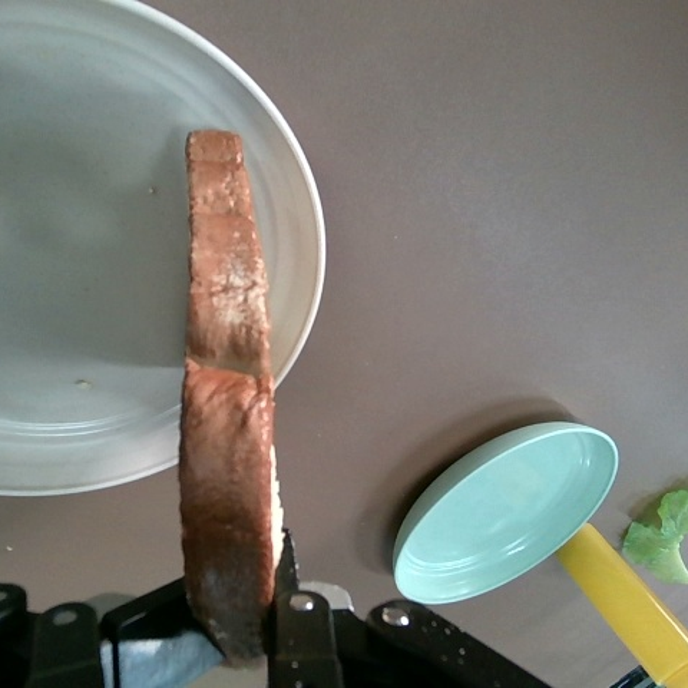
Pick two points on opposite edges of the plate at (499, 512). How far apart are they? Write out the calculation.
Physical size ≈ 19.0 cm
Edge pixels: (396, 579), (608, 438)
Size in pixels = √((608 - 396)² + (579 - 438)²) = 255 px
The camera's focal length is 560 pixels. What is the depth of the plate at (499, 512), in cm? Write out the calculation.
Depth = focal length · physical size / size in pixels = 560 · 19.0 / 255 = 41.7 cm
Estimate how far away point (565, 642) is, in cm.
76.5
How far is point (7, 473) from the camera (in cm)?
23.8
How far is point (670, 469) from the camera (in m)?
0.547
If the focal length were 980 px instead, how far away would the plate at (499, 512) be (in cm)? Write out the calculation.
Depth = focal length · physical size / size in pixels = 980 · 19.0 / 255 = 73.0 cm
